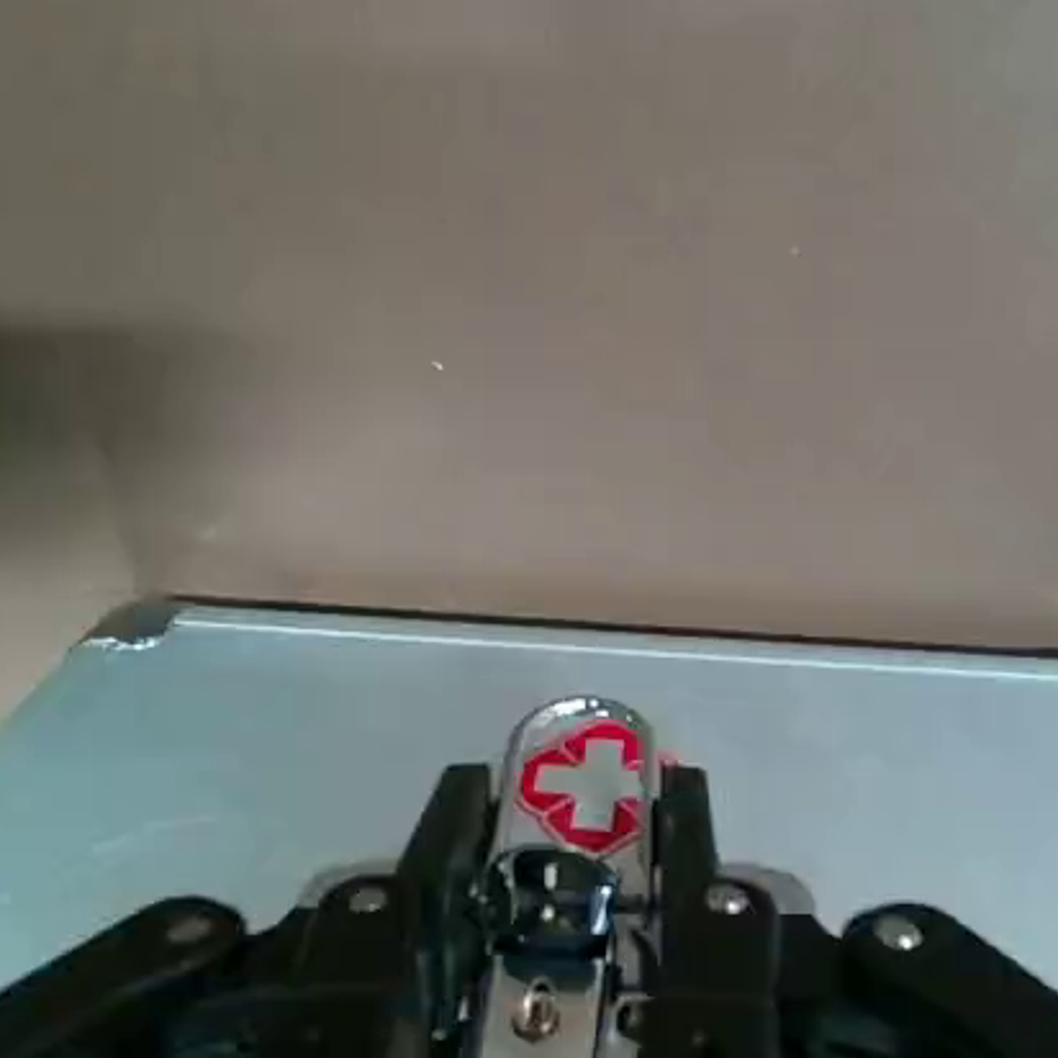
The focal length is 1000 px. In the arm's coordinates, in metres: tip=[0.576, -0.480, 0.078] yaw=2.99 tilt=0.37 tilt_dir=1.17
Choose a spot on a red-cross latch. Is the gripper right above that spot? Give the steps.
Red-cross latch: at (579, 787)
Where the gripper would land: (592, 753)
Gap right in the picture: about 0.000 m
Gap up in the picture: about 0.006 m (as if seen from straight overhead; perspective puts the point's pixel below the landing spot)
Picture right, in the arm's axes = (cos(yaw), sin(yaw)) = (cos(2.99), sin(2.99)) = (-0.989, 0.151)
Picture up, in the arm's axes = (-sin(yaw), cos(yaw)) = (-0.151, -0.989)
Move = gap right * picture right + gap up * picture up = 0.000 * (-0.989, 0.151) + 0.006 * (-0.151, -0.989) = (-0.001, -0.006) m
New position = tip + move = (0.576, -0.480) + (-0.001, -0.006) = (0.575, -0.486) m
Distance to move = sqrt((-0.001)^2 + (-0.006)^2) = 0.006 m
Lined up (within 0.02 m)? 0.006 < 0.02, so yes
